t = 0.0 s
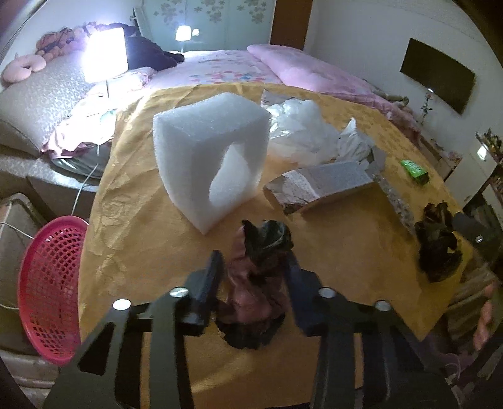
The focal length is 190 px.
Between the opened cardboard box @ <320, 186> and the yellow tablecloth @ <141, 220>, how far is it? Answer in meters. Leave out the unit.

0.144

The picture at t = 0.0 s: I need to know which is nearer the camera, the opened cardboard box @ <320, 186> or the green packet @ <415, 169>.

opened cardboard box

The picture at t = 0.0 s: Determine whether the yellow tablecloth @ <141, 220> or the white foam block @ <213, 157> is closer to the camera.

white foam block

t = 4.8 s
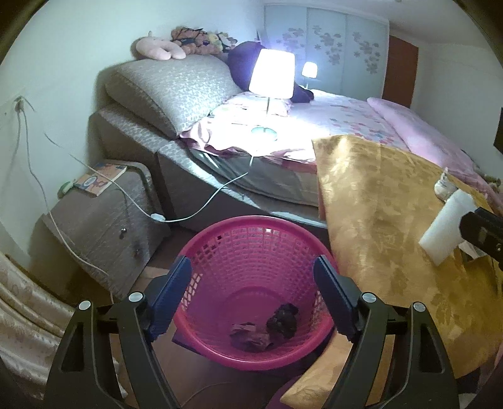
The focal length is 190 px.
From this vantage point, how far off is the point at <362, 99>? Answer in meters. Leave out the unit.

2.654

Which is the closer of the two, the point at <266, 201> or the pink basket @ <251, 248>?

pink basket @ <251, 248>

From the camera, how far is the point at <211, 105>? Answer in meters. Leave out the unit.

0.898

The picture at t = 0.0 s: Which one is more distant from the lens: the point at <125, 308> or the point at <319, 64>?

point at <319, 64>

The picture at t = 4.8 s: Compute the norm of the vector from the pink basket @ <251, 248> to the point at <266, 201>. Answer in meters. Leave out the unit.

0.434

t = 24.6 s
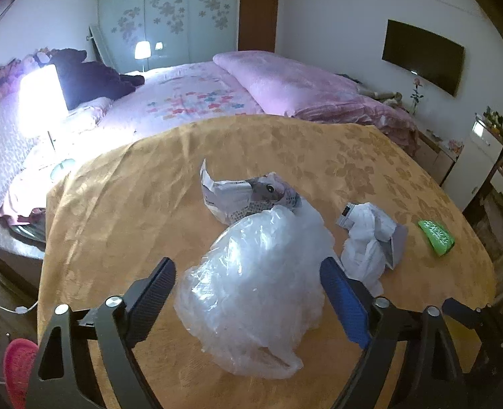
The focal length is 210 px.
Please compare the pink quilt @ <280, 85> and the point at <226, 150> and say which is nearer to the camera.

point at <226, 150>

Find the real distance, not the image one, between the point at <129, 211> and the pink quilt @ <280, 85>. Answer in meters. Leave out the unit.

0.674

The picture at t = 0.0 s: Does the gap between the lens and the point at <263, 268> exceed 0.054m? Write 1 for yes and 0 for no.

1

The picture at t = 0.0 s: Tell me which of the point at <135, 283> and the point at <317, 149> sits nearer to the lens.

point at <135, 283>

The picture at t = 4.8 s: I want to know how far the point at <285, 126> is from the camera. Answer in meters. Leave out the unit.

0.839

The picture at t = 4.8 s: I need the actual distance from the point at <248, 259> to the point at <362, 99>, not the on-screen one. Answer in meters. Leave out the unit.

3.682

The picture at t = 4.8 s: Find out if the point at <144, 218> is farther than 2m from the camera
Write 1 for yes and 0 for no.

0

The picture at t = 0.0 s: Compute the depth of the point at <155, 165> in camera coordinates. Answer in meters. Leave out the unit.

0.175

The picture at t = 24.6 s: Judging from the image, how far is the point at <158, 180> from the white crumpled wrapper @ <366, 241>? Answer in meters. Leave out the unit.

0.218

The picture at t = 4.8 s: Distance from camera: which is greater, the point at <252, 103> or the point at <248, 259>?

point at <252, 103>

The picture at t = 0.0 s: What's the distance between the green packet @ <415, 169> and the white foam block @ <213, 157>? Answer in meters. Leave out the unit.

0.310

